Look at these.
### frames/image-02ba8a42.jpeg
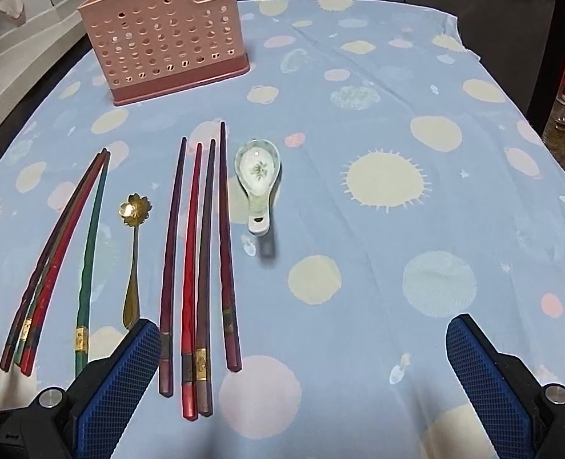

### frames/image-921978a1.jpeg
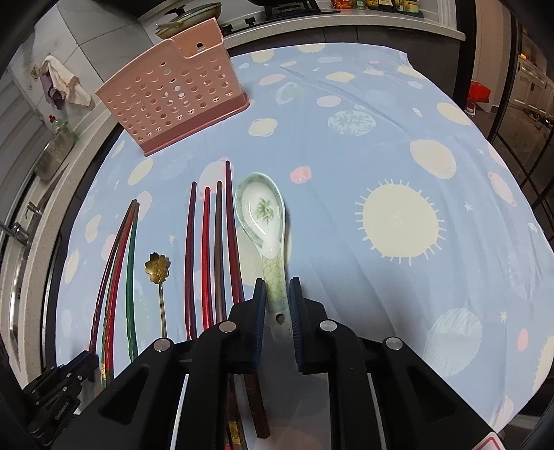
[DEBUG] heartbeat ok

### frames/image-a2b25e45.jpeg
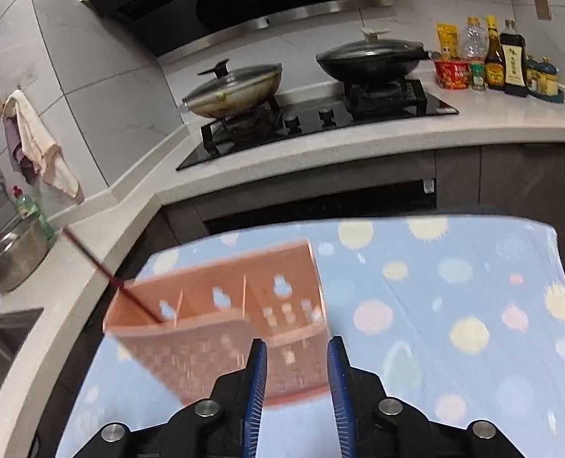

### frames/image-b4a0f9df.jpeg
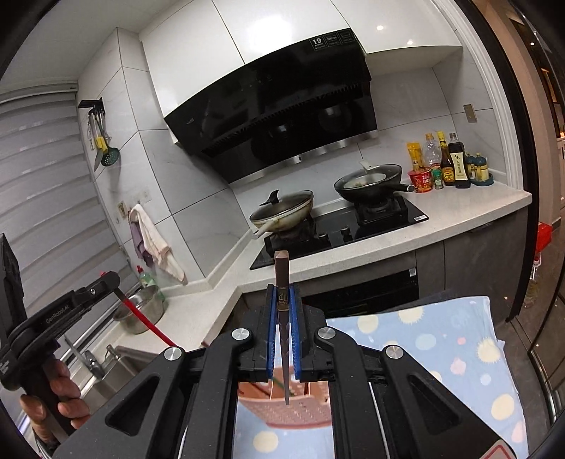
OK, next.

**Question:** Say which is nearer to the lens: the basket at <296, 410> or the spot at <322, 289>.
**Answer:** the basket at <296, 410>

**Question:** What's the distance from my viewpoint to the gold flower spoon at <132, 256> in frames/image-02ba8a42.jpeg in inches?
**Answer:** 10 inches

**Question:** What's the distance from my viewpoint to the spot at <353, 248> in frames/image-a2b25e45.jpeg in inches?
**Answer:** 17 inches

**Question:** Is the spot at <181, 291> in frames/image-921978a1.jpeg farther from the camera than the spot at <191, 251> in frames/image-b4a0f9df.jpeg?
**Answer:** no

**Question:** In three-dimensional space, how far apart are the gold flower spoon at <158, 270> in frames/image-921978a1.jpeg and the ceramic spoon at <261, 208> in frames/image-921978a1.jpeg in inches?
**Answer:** 4 inches

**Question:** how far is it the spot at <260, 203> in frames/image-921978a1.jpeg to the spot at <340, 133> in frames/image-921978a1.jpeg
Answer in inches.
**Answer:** 4 inches

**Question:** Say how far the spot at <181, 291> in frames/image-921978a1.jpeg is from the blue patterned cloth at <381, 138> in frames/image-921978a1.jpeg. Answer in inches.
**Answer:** 9 inches

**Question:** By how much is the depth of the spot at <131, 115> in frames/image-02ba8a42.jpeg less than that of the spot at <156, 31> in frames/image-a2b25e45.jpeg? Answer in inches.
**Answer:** 20 inches

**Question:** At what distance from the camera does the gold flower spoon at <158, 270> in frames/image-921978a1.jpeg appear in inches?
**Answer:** 6 inches

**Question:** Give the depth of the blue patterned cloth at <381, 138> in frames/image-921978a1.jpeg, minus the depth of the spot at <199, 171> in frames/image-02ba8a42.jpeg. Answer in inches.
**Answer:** -5 inches

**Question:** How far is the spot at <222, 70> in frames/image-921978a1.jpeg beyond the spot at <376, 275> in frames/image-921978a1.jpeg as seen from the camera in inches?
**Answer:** 3 inches

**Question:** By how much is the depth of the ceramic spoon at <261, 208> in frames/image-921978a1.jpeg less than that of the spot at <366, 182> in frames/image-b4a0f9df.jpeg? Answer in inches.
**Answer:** 27 inches

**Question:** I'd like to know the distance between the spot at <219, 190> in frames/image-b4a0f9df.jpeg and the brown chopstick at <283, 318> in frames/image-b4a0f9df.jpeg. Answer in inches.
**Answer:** 46 inches

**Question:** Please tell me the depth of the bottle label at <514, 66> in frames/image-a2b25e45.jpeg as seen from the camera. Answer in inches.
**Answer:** 27 inches

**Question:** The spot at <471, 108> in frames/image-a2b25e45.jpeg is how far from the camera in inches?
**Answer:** 27 inches

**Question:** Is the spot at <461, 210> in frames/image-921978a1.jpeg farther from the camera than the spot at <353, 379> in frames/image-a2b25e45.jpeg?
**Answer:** yes

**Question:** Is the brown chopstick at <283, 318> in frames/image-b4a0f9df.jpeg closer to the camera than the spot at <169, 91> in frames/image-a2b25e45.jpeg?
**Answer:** yes

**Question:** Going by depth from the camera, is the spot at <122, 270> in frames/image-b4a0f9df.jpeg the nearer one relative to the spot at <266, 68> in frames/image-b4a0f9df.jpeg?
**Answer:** no

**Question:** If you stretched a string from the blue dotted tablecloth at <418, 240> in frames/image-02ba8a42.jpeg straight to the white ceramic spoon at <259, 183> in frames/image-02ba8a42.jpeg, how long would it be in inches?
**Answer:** 5 inches

